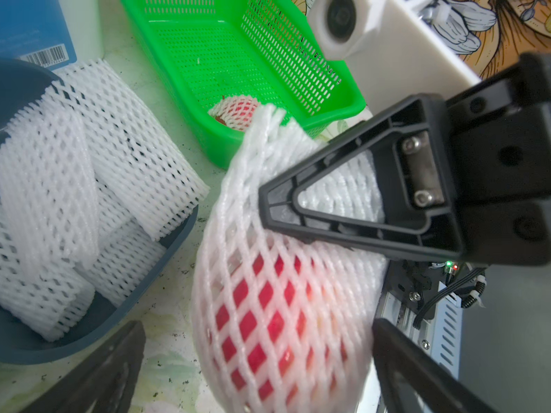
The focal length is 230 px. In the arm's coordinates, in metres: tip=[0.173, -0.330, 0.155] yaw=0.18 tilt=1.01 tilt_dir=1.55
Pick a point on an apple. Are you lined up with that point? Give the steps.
Apple: at (269, 346)
Going straight down, the gripper lands at: (260, 334)
Offset right in the picture ≈ -0.007 m (measured parallel to the ground, though from here the point appears right of the landing spot)
Offset up in the picture ≈ -0.004 m
Picture right, in the arm's axes = (cos(yaw), sin(yaw)) = (cos(0.18), sin(0.18)) = (0.984, 0.179)
Picture up, in the arm's axes = (-sin(yaw), cos(yaw)) = (-0.179, 0.984)
Move = offset right × picture right + offset up × picture up = -0.007 × (0.984, 0.179) + (-0.004) × (-0.179, 0.984) = (-0.006, -0.005) m
New position = tip + move = (0.173, -0.330) + (-0.006, -0.005) = (0.167, -0.335) m
Length of the move = √((-0.006)² + (-0.005)²) = 0.008 m
Lined up (within 0.02 m)? 0.008 < 0.02, so yes
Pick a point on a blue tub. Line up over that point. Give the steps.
Blue tub: at (121, 311)
Going straight down, the gripper lands at: (260, 334)
Offset right in the picture ≈ -0.070 m
Offset up in the picture ≈ 0.015 m
Picture right, in the arm's axes = (cos(yaw), sin(yaw)) = (cos(0.18), sin(0.18)) = (0.984, 0.179)
Picture up, in the arm's axes = (-sin(yaw), cos(yaw)) = (-0.179, 0.984)
Move = offset right × picture right + offset up × picture up = -0.070 × (0.984, 0.179) + 0.015 × (-0.179, 0.984) = (-0.072, 0.002) m
New position = tip + move = (0.173, -0.330) + (-0.072, 0.002) = (0.101, -0.328) m
Length of the move = √((-0.072)² + 0.002²) = 0.072 m
Lined up to begin with (within 0.02 m)? 0.072 ≥ 0.02, so no
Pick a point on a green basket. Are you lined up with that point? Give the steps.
Green basket: at (194, 118)
Going straight down, the gripper lands at: (260, 334)
Offset right in the picture ≈ -0.044 m
Offset up in the picture ≈ 0.167 m
Picture right, in the arm's axes = (cos(yaw), sin(yaw)) = (cos(0.18), sin(0.18)) = (0.984, 0.179)
Picture up, in the arm's axes = (-sin(yaw), cos(yaw)) = (-0.179, 0.984)
Move = offset right × picture right + offset up × picture up = -0.044 × (0.984, 0.179) + 0.167 × (-0.179, 0.984) = (-0.073, 0.156) m
New position = tip + move = (0.173, -0.330) + (-0.073, 0.156) = (0.100, -0.174) m
Length of the move = √((-0.073)² + 0.156²) = 0.172 m
Lined up (within 0.02 m)? 0.172 ≥ 0.02, so no
